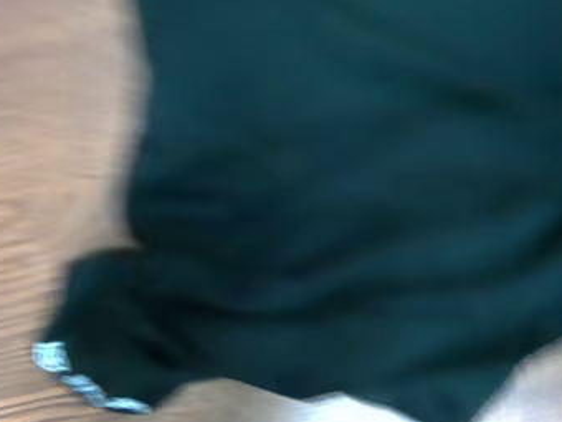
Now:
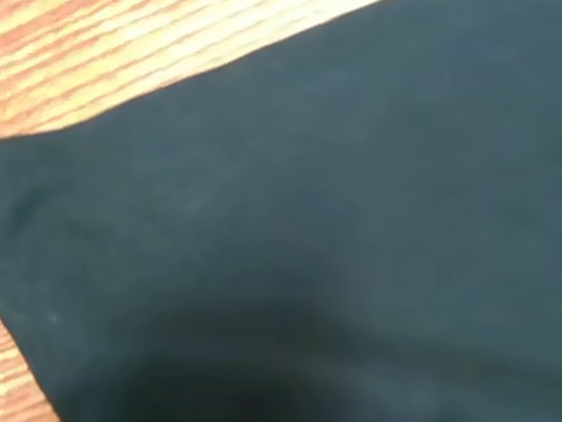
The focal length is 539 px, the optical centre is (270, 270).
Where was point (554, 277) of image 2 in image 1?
out of view
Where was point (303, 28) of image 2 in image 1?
out of view
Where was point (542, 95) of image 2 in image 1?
out of view
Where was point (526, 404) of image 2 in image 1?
[425, 14]
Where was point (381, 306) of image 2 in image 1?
out of view
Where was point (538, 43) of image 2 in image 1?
out of view
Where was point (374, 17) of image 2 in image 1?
out of view
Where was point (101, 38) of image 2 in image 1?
out of view
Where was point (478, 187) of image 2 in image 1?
out of view
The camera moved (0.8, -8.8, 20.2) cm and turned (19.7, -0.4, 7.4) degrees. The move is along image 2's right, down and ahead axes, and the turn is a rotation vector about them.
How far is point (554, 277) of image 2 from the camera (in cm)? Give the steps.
In image 1: out of view, so can't triangulate
Depth ~ 16.7 cm
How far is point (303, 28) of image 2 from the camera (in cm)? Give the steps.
In image 1: out of view, so can't triangulate
Depth ~ 19.1 cm
